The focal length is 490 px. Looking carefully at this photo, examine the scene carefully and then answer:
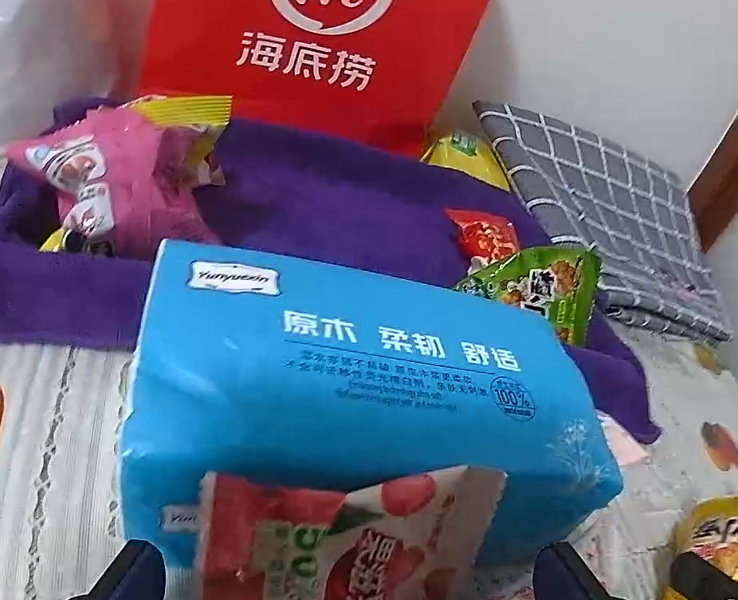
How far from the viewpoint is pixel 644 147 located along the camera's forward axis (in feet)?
1.781

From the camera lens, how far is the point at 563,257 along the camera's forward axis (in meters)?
0.249

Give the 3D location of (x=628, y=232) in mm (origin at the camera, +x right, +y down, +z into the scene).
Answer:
(271, -84, 466)

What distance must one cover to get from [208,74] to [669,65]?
0.512 metres

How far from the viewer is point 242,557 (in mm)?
89

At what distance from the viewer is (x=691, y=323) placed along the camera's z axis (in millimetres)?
422

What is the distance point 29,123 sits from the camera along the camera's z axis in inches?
10.58

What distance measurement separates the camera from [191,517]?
10.4 centimetres

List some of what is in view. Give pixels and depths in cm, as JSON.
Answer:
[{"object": "red-and-white strawberry packet", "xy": [335, 576], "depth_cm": 9.5}, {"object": "green packet", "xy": [542, 285], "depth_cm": 25.5}, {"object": "pink bag", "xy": [111, 177], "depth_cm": 16.2}, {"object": "blue tissue pack", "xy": [359, 384], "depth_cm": 12.4}, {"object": "small red packet", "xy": [482, 233], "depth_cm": 32.2}, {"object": "purple towel", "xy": [327, 201], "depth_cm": 33.4}]

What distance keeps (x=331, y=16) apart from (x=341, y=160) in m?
0.112

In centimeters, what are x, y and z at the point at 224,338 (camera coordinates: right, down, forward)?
(-3.6, 0.9, 12.0)

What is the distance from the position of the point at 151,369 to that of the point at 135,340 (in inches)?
3.24

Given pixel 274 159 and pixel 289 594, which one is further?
pixel 274 159

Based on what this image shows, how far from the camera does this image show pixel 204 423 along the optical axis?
0.334 ft

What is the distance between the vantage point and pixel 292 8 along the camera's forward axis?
294 millimetres

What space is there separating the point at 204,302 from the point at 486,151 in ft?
1.202

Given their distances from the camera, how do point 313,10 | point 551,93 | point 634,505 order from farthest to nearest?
point 551,93 > point 313,10 > point 634,505

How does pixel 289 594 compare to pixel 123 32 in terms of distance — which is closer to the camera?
pixel 289 594
